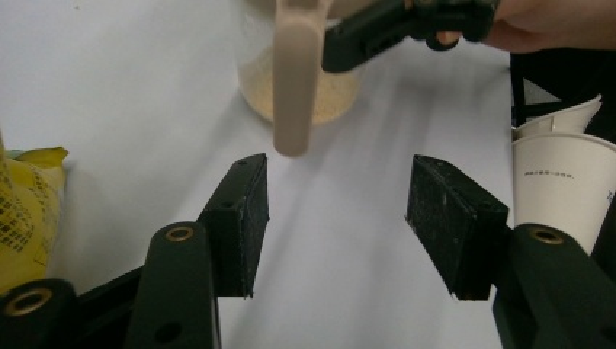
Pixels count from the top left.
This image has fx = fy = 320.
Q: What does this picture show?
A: Your open black gripper is over a white surface, with a clear container holding something tan, a beige handle-like object, a yellow package and white paper cups around it.
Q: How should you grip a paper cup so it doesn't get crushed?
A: Gently, with light pressure on its sides.
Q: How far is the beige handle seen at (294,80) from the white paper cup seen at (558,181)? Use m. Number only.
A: 0.226
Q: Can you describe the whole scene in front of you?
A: Your black gripper jaws are open above a white tabletop, with part of a yellow package at the left and white paper cups at the right. Near the top, a clear container with tan contents sits behind a beige, rounded bar. A hand is partly visible at the upper right, next to a black device that reaches toward the beige bar.
